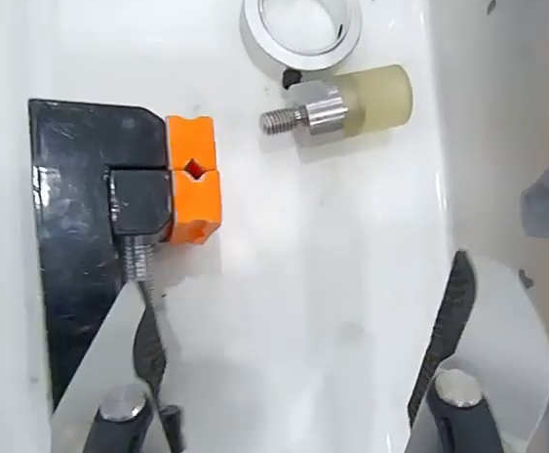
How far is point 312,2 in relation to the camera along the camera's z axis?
8.18 inches

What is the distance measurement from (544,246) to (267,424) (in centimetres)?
11.9

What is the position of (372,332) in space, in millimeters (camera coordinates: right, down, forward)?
(37, 45, 185)

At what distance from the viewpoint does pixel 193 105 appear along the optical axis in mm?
194

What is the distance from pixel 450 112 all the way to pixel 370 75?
0.134 feet

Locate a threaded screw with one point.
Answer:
[138,259]

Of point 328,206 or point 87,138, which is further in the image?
point 328,206

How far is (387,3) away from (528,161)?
0.332ft

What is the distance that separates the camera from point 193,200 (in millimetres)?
160

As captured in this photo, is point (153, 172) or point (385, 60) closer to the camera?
point (153, 172)

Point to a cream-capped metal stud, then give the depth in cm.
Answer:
(348, 104), 18.6 cm

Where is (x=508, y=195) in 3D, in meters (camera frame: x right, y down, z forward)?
(0.083, -0.010, 0.166)

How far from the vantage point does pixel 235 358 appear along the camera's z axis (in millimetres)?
176

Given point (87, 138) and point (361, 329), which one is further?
point (361, 329)

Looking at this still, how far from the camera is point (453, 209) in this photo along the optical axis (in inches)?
7.71

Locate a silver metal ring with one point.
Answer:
[301,12]

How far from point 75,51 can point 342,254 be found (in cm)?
12.8

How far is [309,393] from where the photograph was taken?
0.584 ft

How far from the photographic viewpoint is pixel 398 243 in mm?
193

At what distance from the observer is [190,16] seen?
7.89 inches
